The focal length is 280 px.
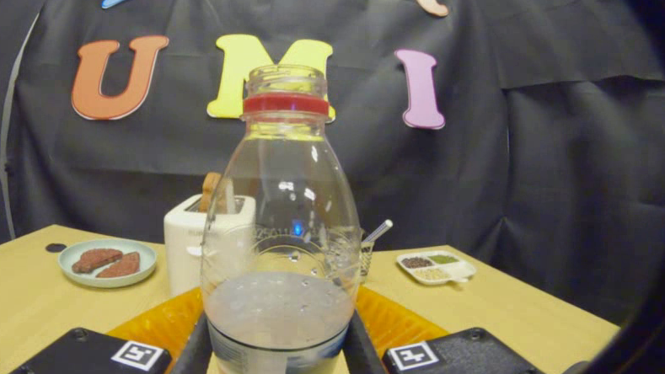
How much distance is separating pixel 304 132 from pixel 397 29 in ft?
3.10

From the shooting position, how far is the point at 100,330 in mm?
190

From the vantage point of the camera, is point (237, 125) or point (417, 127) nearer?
point (237, 125)

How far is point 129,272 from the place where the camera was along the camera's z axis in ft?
1.12

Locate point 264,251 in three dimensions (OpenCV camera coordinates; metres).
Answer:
(-0.021, 0.023, 0.082)

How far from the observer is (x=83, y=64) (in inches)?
19.32

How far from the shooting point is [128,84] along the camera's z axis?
550 mm

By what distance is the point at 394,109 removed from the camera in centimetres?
76.4

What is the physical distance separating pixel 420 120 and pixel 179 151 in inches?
27.04

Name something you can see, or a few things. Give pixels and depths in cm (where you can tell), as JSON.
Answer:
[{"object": "bottle", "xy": [280, 261], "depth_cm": 8.2}, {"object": "white toaster", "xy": [186, 244], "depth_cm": 29.3}, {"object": "divided seasoning dish", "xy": [437, 268], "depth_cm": 53.6}, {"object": "orange ribbed coaster", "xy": [397, 324]}]

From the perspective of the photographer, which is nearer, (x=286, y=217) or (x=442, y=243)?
(x=286, y=217)

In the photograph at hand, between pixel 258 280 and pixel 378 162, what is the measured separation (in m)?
0.70

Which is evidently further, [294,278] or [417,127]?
[417,127]

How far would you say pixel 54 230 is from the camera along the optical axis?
42.9cm

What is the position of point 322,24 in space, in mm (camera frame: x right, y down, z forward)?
(-5, -569, 715)

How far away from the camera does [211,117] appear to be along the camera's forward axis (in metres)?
0.62

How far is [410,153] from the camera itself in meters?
0.80

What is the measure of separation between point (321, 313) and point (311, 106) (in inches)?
3.23
